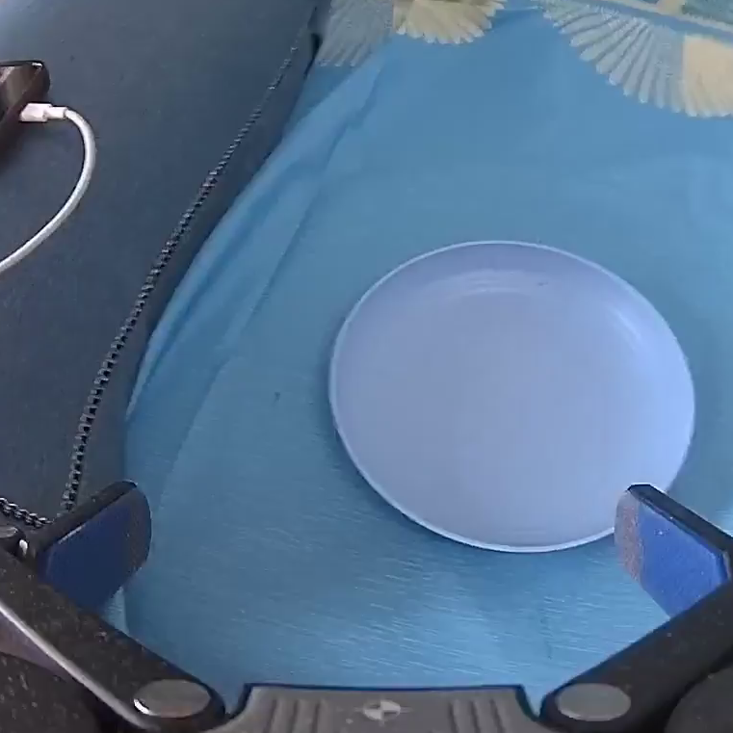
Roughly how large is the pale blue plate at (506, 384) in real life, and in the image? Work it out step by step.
Actual size: about 19.8 cm
Edges: (329, 396), (693, 396)
Size in pixels = 693 - 329 = 364 px
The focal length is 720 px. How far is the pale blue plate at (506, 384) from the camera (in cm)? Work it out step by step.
Depth = focal length * actual size / size in pixels = 720 * 19.8 / 364 = 39.2 cm
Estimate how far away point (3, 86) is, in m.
0.306
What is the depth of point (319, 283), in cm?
44.7
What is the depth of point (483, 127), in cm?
53.3
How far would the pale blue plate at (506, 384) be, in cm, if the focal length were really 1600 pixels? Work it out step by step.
Depth = focal length * actual size / size in pixels = 1600 * 19.8 / 364 = 87.0 cm
